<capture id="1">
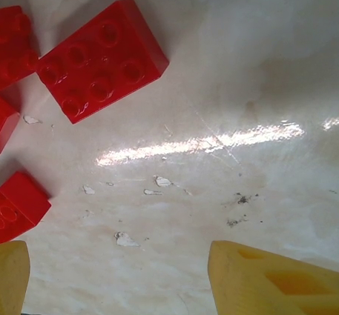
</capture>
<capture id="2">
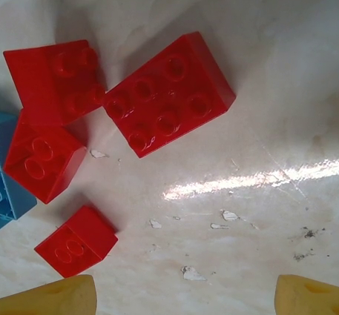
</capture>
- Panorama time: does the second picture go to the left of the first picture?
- yes
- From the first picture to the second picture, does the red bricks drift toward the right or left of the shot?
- right
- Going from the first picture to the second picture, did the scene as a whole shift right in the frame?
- yes
